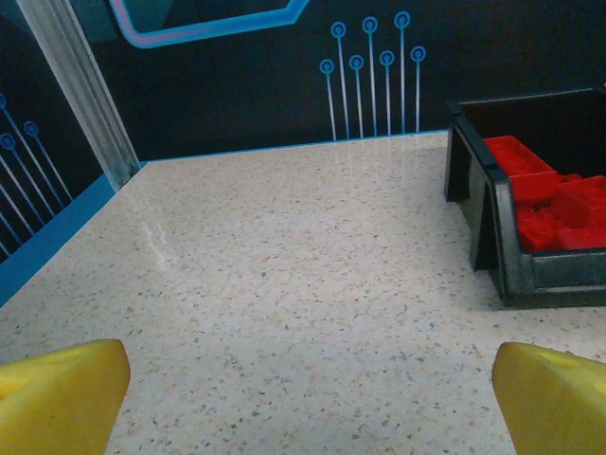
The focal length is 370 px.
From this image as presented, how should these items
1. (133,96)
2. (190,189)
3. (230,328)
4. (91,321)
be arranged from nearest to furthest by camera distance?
(230,328)
(91,321)
(190,189)
(133,96)

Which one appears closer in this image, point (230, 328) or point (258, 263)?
point (230, 328)

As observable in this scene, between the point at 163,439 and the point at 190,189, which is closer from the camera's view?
the point at 163,439

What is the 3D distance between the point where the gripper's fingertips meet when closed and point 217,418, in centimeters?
13.0

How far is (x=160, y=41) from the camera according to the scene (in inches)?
18.00

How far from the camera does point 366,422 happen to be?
18.1 centimetres

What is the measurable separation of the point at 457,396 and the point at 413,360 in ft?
0.09

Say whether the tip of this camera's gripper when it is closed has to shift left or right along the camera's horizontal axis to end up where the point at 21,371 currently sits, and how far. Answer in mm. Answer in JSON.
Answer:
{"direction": "left", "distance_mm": 58}

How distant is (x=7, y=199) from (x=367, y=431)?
1.403ft

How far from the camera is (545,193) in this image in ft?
0.80

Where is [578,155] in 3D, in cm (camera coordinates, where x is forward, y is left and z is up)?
(30.7, -23.2, 6.0)

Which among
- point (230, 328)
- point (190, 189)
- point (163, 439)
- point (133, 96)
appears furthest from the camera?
point (133, 96)

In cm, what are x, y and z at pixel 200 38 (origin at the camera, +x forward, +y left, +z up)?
(45.1, 12.7, 23.2)

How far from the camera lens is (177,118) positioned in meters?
0.51

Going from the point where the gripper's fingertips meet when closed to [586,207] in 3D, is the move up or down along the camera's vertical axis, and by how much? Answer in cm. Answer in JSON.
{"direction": "up", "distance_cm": 4.6}

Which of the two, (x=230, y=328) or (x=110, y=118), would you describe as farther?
(x=110, y=118)

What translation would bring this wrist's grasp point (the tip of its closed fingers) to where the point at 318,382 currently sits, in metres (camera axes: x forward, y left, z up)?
(0.110, -0.007, -0.051)

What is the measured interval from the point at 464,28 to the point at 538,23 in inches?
3.10

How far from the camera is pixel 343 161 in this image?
1.398 ft

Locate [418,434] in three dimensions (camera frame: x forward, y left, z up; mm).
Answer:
(172, -55, -98)

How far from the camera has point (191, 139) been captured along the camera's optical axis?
1.737 feet

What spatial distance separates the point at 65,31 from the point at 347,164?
14.96 inches

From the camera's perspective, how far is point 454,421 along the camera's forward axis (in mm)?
175

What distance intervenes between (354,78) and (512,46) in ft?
0.60

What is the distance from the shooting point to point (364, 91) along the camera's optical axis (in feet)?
1.53

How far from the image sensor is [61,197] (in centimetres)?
46.0

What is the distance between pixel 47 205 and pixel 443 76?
50.5 centimetres
